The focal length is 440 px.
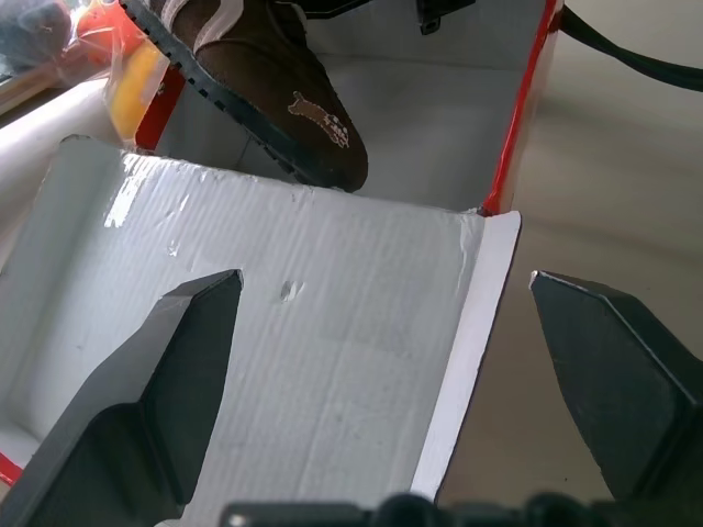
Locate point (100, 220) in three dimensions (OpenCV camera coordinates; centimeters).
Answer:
(-11.1, -1.9, 18.9)

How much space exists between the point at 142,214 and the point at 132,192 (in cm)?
1.3

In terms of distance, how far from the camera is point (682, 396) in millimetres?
61

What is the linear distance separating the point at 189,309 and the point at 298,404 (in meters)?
0.074

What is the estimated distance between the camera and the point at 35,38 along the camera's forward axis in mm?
347

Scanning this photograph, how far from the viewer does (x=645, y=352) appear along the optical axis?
6.7 cm

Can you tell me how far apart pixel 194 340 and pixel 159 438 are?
0.017 m

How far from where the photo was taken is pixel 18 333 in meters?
0.192

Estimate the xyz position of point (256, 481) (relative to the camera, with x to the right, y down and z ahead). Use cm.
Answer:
(-2.9, 6.5, 12.8)

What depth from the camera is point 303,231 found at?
0.523 feet

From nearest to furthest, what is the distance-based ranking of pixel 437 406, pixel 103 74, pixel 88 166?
pixel 437 406 → pixel 88 166 → pixel 103 74

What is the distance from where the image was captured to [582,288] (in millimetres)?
85

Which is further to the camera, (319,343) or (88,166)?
(88,166)

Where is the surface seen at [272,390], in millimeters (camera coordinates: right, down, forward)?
(-26, 42, 142)

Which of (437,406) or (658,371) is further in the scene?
(437,406)

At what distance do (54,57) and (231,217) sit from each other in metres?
0.340

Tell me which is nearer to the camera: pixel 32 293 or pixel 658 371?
pixel 658 371

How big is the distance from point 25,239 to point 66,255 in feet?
0.075

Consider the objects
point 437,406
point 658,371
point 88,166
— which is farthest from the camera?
point 88,166

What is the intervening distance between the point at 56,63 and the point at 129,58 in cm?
7.5

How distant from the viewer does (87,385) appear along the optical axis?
6.1 centimetres

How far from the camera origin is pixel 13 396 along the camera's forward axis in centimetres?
18.5

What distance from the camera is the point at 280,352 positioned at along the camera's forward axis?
14.6 cm
